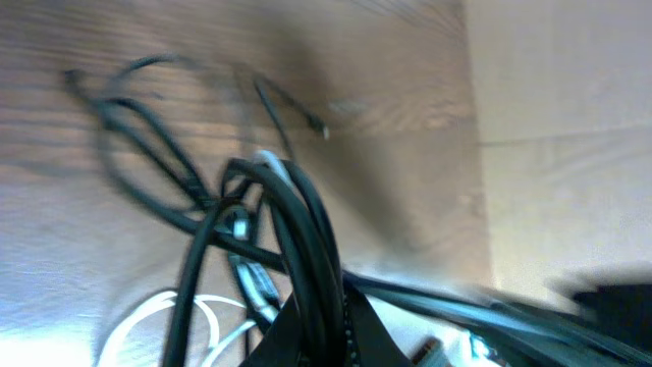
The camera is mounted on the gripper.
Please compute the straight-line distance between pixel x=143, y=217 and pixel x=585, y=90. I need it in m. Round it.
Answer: 0.82 m
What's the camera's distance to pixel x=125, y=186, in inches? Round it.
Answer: 10 in
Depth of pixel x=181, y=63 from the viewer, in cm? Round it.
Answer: 30 cm
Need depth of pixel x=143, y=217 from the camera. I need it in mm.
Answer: 270 mm
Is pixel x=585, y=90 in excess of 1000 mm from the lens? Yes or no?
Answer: no
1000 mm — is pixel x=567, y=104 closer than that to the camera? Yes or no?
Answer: yes
